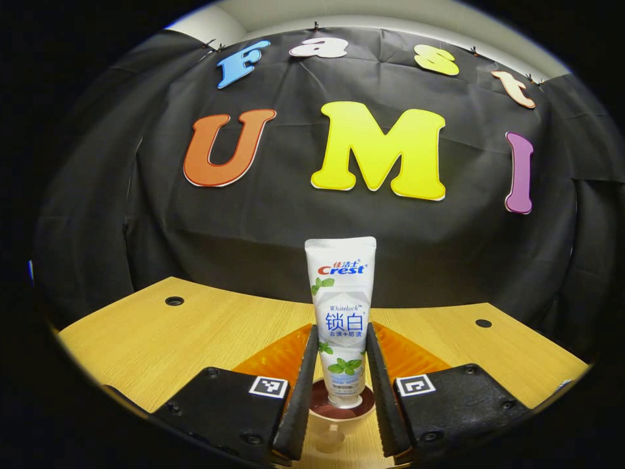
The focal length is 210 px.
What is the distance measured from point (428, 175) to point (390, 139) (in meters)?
0.141

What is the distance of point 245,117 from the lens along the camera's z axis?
49.1 cm

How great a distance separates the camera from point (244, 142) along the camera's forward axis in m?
0.493

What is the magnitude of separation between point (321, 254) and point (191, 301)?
46.3 centimetres

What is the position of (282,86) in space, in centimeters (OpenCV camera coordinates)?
(-11.4, -51.3, 48.1)

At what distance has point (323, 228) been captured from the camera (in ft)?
1.585

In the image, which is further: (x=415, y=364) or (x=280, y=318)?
(x=280, y=318)

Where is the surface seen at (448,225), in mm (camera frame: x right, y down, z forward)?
(337, -27, 438)

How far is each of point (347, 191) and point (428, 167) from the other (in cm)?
22.1

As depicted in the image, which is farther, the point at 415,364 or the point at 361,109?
the point at 361,109

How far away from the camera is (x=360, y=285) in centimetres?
10.8

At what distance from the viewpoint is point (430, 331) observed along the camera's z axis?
0.341 metres

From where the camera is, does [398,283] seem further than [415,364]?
Yes

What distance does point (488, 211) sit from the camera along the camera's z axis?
16.16 inches

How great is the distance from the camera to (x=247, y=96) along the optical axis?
0.493m

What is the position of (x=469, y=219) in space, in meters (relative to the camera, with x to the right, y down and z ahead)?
(0.401, -0.047, 0.427)

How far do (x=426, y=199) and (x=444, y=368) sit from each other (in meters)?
0.469

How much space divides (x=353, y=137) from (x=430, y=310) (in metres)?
0.538

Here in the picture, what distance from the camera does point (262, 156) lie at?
19.21 inches

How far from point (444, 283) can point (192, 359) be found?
0.601 meters

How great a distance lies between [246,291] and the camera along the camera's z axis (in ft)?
1.702
